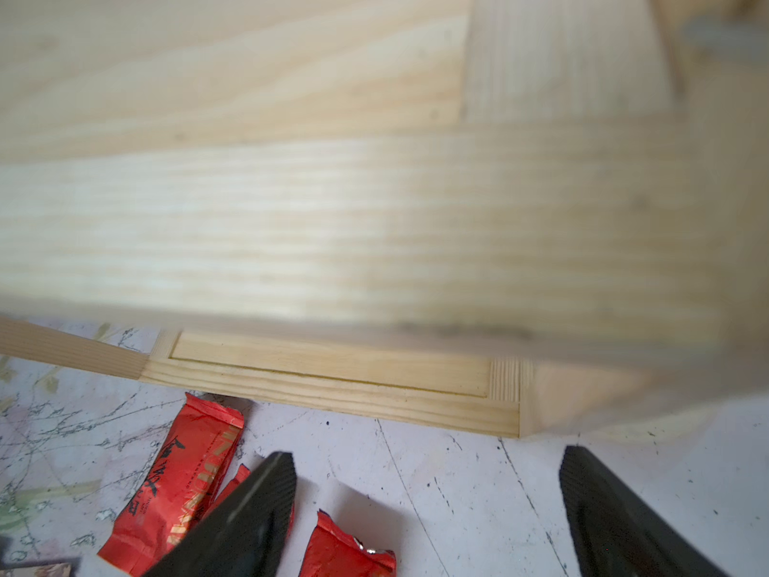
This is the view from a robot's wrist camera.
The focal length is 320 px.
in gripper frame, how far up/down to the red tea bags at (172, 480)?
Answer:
Move 12.4cm down.
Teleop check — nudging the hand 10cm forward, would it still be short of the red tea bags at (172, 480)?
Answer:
No
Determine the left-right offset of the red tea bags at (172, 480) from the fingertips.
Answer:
About 17.4cm left, I think.
